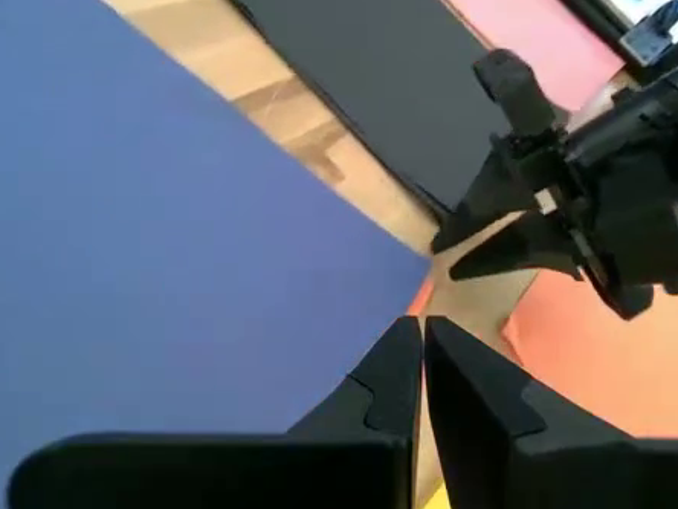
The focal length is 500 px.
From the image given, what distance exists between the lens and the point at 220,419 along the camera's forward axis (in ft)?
0.775

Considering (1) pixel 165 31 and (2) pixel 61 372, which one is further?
(1) pixel 165 31

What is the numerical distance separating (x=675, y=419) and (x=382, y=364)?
15.77 inches

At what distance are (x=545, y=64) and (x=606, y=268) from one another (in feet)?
1.258

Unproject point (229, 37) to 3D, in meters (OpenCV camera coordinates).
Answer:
(-0.078, -0.156, 0.359)

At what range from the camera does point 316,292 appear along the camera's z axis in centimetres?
29.0

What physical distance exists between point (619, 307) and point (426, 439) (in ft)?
0.458

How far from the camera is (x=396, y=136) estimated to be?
383mm

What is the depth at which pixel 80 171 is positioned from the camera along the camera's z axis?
264 millimetres

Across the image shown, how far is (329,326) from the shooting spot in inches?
11.16

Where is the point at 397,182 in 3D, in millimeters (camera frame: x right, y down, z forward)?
(44, -53, 362)

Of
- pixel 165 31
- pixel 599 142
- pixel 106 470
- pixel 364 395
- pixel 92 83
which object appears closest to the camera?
pixel 106 470

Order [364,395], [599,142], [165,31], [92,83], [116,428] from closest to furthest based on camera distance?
[364,395]
[116,428]
[599,142]
[92,83]
[165,31]

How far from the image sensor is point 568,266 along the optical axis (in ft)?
0.954

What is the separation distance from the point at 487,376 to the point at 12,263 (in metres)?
0.232

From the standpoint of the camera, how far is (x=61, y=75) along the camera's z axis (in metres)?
0.286

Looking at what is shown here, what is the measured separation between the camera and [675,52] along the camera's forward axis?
618mm

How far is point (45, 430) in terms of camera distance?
206 millimetres

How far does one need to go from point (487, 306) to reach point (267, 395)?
170 millimetres

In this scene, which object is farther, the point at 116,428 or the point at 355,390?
the point at 116,428

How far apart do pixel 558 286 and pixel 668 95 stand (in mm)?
177

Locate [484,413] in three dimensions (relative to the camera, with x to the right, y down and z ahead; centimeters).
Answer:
(1.9, 2.1, 6.3)

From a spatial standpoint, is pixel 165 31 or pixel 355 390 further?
pixel 165 31
